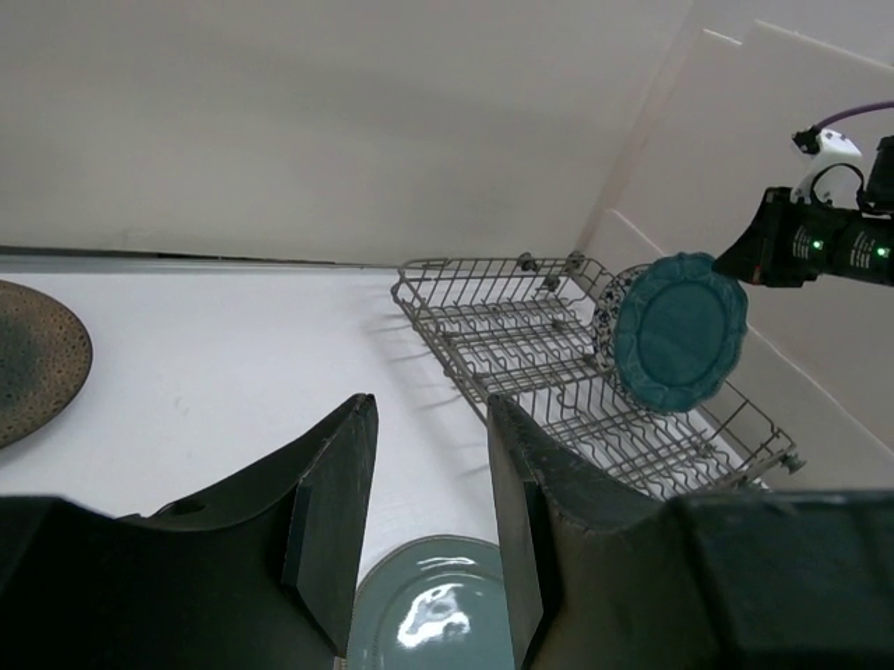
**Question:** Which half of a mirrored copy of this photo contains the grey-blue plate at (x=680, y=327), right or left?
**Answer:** Left.

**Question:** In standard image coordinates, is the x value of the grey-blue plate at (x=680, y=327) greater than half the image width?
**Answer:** Yes.

